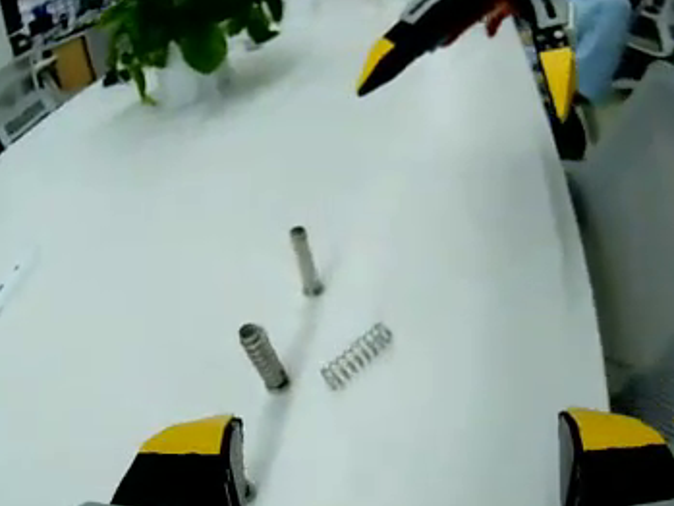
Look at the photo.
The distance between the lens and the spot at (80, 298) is 35cm.
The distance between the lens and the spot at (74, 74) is 349cm.
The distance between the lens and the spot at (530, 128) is 45cm.
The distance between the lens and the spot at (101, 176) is 53cm.
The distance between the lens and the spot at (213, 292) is 33cm.
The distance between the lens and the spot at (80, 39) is 333cm.
